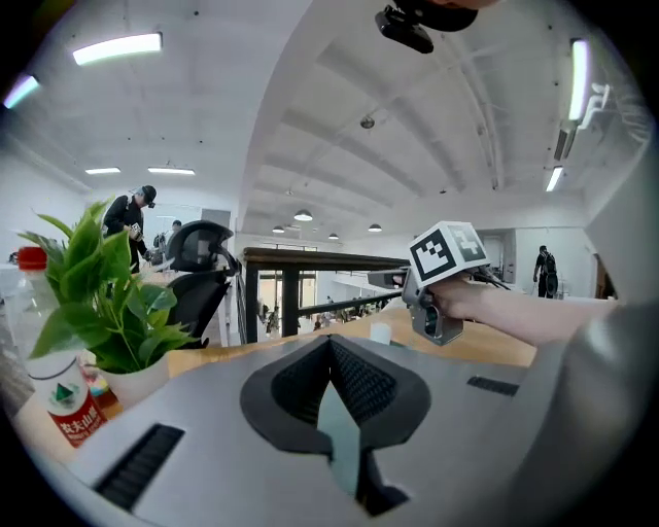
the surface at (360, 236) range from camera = 8089 millimeters
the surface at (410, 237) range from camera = 6014 millimeters
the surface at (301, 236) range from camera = 8175 millimeters
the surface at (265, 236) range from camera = 7451 millimeters
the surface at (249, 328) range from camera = 500 millimeters
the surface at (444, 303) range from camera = 220 millimeters
